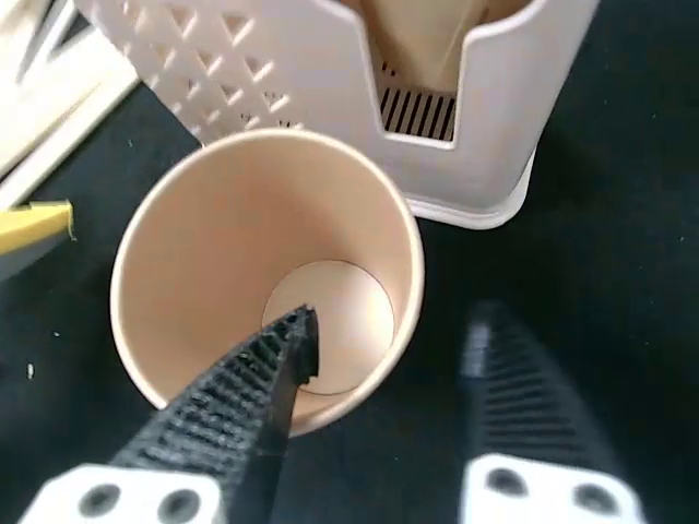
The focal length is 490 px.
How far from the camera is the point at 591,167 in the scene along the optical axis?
20.1cm

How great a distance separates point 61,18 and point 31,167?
9.1cm

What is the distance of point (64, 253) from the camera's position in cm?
22.5

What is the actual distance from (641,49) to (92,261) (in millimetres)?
257

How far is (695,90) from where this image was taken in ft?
0.667

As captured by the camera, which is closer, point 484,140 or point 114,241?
point 484,140

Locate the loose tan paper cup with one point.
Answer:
[263,274]

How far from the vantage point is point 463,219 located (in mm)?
198

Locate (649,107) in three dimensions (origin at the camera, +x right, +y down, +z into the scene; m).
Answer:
(0.126, -0.062, 0.205)

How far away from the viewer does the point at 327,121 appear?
164 mm

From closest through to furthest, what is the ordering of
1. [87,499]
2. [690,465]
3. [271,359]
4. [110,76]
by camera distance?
[87,499] → [271,359] → [690,465] → [110,76]

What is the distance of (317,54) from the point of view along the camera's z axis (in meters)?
0.131

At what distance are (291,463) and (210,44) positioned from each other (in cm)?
14.4

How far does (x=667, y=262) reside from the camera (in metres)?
0.186

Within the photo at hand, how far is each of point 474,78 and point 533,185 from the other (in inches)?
3.70

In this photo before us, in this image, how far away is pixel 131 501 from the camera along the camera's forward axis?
2.94 inches

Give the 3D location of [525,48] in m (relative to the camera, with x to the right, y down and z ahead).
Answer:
(0.040, -0.045, 0.109)

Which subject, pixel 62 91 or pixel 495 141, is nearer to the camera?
pixel 495 141
